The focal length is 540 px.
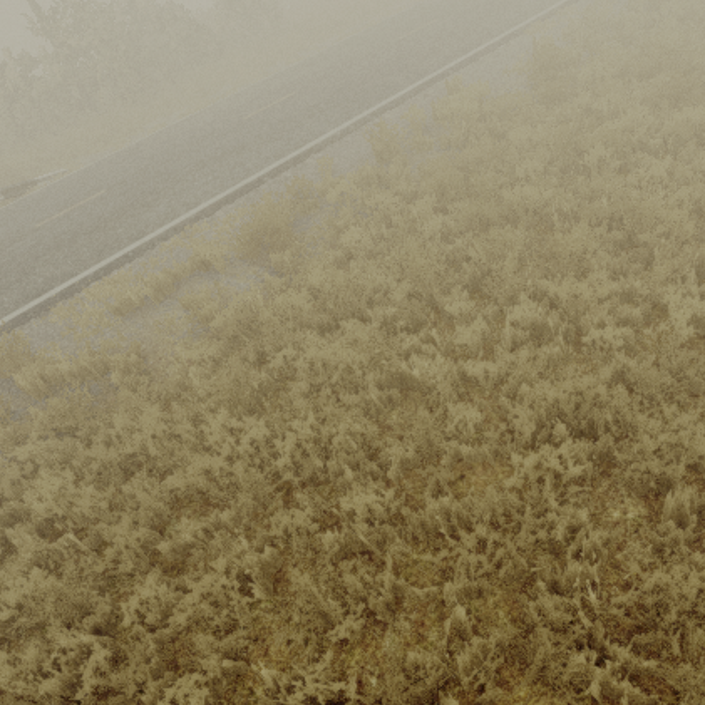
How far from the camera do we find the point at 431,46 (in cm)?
1579

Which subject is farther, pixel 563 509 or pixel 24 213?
pixel 24 213

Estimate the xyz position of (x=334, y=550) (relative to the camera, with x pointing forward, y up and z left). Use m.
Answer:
(4.11, -1.58, 0.14)

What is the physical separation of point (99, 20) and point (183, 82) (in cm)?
299

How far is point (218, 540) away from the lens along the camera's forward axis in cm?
491

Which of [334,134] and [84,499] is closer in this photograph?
[84,499]

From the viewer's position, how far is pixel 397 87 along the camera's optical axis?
1382 cm

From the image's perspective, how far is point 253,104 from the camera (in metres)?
16.0

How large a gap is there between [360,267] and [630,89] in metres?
6.58

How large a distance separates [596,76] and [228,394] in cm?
916

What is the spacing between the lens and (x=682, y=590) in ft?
10.1

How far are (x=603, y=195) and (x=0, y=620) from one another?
8.24 meters

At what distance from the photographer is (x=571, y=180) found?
8679 mm

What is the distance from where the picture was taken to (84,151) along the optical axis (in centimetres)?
1844

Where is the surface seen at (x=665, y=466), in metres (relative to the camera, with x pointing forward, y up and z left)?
(4.18, -0.94, -2.57)

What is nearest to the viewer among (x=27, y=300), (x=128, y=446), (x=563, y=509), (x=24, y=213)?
(x=563, y=509)

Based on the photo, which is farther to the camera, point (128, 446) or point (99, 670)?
point (128, 446)

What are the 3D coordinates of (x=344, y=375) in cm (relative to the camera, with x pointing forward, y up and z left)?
(600, -29, 8)

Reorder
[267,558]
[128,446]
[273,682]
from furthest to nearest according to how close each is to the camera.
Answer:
[128,446] > [267,558] > [273,682]

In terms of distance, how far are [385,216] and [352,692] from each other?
7.05m

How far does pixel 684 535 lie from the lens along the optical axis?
3585 millimetres

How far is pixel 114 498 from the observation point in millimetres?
5945

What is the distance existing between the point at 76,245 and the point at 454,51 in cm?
1064
